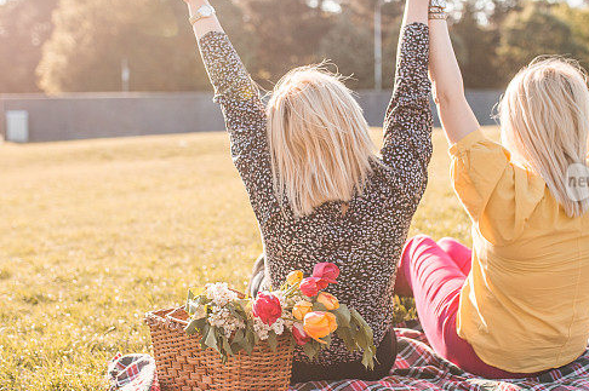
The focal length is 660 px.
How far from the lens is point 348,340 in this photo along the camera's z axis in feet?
8.17

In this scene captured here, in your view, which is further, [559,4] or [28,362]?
[559,4]

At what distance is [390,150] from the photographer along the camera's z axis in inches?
99.6

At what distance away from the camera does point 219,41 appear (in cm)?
281

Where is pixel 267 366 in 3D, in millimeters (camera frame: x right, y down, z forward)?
(-98, 632, 2473)

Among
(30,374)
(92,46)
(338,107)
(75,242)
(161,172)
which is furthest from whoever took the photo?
(92,46)

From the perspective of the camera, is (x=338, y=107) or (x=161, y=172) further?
(x=161, y=172)

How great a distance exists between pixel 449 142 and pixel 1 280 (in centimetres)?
402

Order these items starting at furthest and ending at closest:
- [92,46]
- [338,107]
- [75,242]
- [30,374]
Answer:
[92,46]
[75,242]
[30,374]
[338,107]

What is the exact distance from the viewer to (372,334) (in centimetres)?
259

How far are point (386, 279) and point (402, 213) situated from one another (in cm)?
30

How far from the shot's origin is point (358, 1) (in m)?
43.8

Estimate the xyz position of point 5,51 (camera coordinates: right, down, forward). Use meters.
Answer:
(-20.08, -10.09, 47.73)

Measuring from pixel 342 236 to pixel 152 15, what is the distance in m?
38.1

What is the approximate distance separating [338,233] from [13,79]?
1966 inches

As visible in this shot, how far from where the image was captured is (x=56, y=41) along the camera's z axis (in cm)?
3878

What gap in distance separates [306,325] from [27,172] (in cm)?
1208

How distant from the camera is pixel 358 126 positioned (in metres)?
2.48

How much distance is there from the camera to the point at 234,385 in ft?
8.09

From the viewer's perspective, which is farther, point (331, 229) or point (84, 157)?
point (84, 157)

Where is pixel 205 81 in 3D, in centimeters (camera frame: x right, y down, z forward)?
(-540, -697, 4080)

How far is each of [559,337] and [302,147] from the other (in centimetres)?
133

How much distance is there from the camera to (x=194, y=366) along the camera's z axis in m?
2.52
